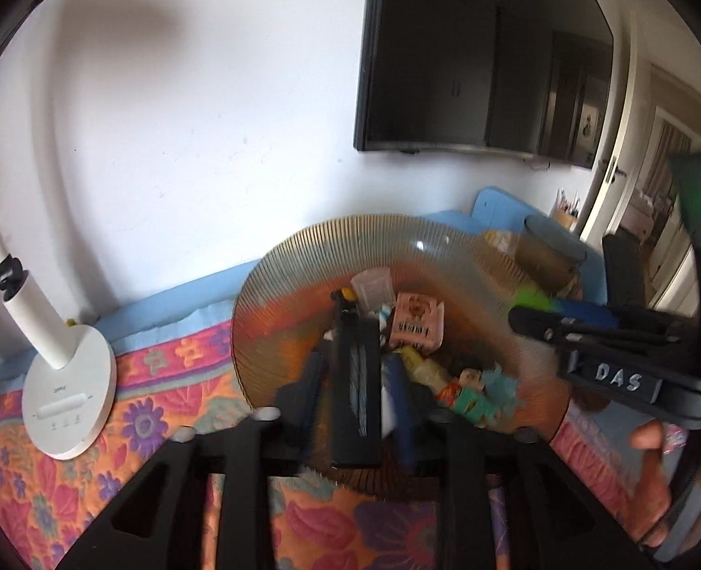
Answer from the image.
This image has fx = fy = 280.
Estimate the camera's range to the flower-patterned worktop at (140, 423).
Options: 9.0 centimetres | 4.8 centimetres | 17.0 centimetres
17.0 centimetres

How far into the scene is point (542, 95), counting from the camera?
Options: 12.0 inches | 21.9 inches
12.0 inches

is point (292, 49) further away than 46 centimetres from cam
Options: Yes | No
No

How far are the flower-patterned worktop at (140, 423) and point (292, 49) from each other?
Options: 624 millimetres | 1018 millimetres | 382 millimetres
382 millimetres

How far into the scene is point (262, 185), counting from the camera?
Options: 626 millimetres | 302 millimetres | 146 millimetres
302 millimetres

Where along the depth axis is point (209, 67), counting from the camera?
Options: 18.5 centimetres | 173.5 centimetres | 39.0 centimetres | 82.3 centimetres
18.5 centimetres

